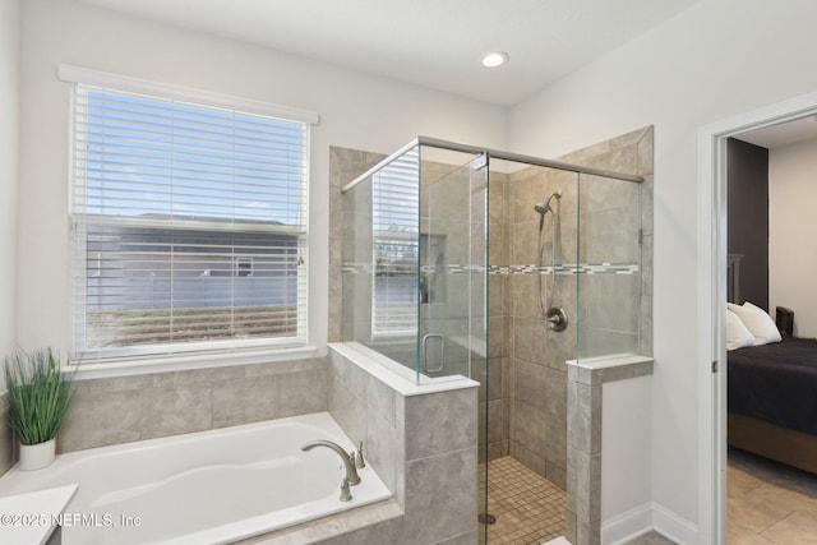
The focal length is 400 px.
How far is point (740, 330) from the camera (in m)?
3.447
